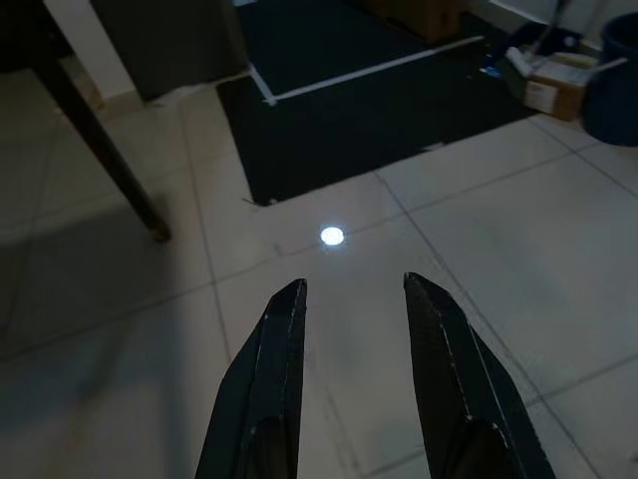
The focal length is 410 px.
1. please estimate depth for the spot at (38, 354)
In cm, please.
95.7
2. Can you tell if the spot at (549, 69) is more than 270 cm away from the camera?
No.
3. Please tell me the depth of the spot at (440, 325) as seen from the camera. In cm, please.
8.0
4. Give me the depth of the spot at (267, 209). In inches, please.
46.1
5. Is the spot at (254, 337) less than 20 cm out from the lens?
Yes.
